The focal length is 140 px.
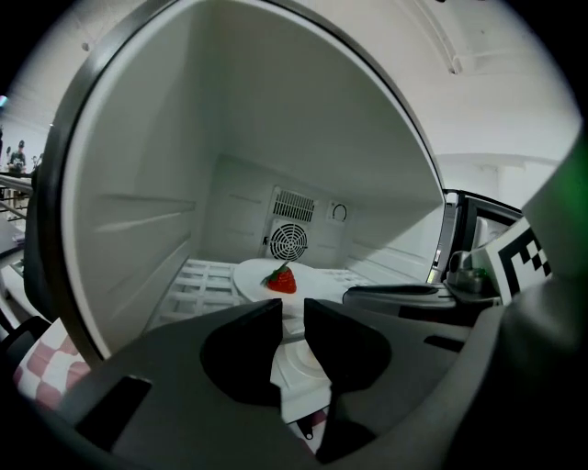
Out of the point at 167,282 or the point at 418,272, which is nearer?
the point at 167,282

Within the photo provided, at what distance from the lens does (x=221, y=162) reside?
19.6cm

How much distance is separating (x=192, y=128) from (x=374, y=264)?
365 mm

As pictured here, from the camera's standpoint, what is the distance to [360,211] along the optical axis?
13.06 inches

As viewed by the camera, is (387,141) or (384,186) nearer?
(387,141)

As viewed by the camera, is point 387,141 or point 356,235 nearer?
point 387,141

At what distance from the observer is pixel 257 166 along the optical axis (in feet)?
0.730

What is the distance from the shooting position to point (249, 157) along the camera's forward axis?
0.204 m

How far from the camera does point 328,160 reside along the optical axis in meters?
0.171

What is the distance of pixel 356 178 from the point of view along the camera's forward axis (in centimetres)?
20.2

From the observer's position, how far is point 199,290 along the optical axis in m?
0.122

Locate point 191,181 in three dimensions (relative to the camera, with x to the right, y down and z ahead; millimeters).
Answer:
(-113, -58, 128)

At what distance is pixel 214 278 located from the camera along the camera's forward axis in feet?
0.504

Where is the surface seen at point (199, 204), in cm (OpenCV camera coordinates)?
(-14.1, -4.4, 18.3)

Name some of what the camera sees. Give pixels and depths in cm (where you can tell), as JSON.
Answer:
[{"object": "fan grille", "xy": [288, 242], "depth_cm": 26.6}, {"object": "white wire shelf", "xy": [198, 285]}, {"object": "white plate", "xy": [250, 274]}]

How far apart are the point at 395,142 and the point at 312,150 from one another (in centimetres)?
9.3

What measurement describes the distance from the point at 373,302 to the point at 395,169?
0.512 feet

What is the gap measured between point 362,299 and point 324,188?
0.772ft
